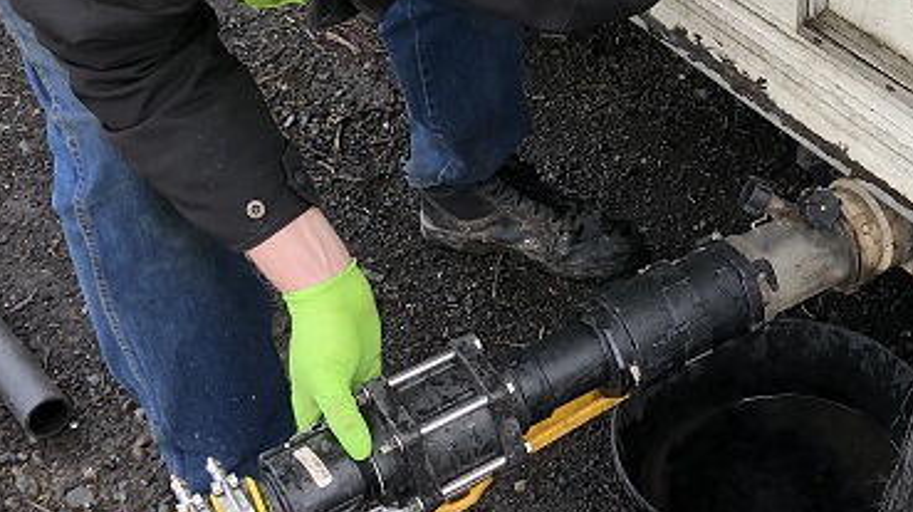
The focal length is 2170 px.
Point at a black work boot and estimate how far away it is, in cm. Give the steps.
Location: (530, 226)
Opposite edges: (419, 196), (642, 253)
Apparent size = sqrt((642 - 419)**2 + (253 - 196)**2) = 230 px
True size ~ 28.5 cm
Distance from the camera = focal length * true size / apparent size = 2170 * 28.5 / 230 = 268.9 cm
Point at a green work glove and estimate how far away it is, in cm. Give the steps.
Location: (332, 354)
Opposite edges: (335, 275), (350, 456)
Apparent size = sqrt((350 - 335)**2 + (456 - 275)**2) = 182 px
True size ~ 16.7 cm
Distance from the camera = focal length * true size / apparent size = 2170 * 16.7 / 182 = 199.1 cm
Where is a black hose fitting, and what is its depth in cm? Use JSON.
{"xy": [501, 406], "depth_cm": 202.5}
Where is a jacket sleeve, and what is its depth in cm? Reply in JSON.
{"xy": [127, 11], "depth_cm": 181.2}
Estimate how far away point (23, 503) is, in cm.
243.6
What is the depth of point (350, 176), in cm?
290.2
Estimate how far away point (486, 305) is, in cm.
267.3
